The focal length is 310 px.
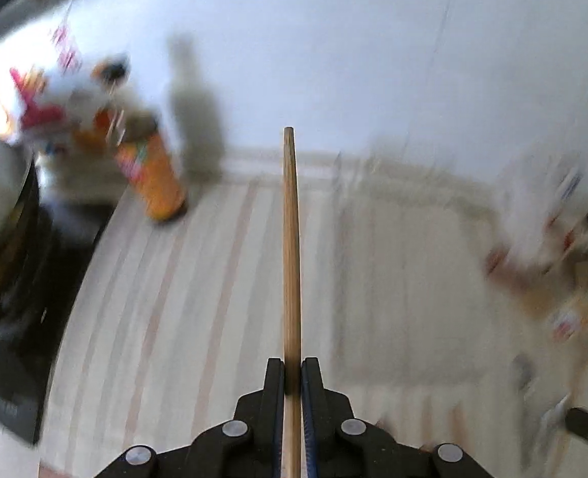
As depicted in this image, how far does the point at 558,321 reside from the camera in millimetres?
329

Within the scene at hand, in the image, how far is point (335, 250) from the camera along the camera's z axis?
0.407 metres

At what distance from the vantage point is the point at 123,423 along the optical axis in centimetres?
27.2

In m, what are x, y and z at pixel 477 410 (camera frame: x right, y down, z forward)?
(0.228, 0.200, 0.291)

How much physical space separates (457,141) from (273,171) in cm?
26.9

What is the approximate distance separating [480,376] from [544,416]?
141 millimetres

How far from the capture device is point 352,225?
0.431 metres

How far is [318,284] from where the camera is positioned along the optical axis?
0.379m

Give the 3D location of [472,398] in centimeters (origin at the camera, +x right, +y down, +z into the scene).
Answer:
(22.3, 18.7, 30.0)

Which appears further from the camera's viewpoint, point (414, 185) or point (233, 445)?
point (414, 185)

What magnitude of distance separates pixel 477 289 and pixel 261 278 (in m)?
0.299

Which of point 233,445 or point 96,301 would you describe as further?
point 96,301

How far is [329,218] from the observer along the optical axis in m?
0.436

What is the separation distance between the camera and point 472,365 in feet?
1.062

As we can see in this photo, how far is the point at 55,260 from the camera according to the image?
1.227ft

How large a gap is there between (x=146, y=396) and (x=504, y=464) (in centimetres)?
45.3

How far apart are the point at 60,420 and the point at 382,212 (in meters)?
0.531

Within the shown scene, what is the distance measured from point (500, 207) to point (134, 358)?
20.15 inches

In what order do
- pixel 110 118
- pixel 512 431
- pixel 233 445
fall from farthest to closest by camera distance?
pixel 110 118 → pixel 512 431 → pixel 233 445

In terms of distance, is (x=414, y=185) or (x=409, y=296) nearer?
(x=409, y=296)

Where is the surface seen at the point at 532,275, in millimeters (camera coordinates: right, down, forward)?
(339, 38, 346)

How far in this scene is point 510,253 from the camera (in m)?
0.364

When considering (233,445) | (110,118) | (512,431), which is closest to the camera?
(233,445)
